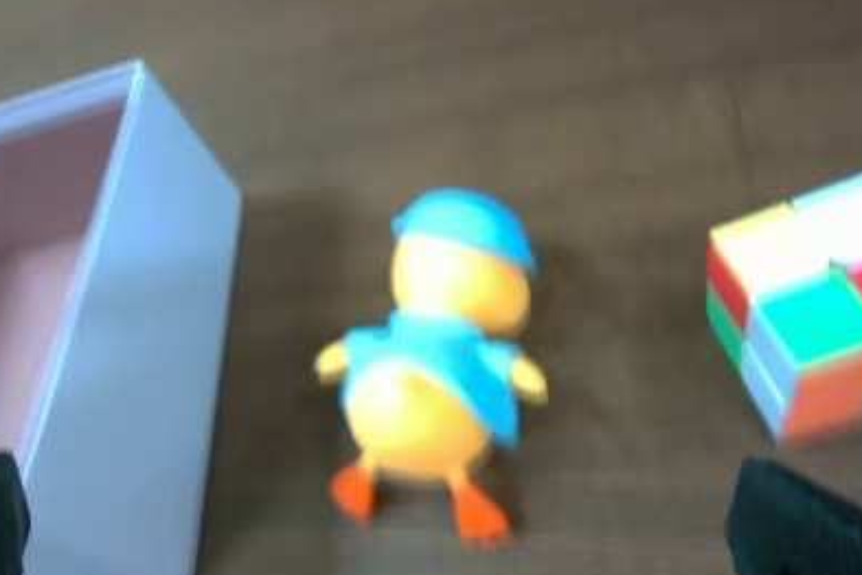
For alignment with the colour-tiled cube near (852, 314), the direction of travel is right.
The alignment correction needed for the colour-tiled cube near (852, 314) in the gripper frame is 4.7 inches right and 0.9 inches down.
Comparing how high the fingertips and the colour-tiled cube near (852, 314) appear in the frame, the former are lower.
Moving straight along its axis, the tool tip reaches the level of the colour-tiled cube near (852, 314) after 3.3 inches.
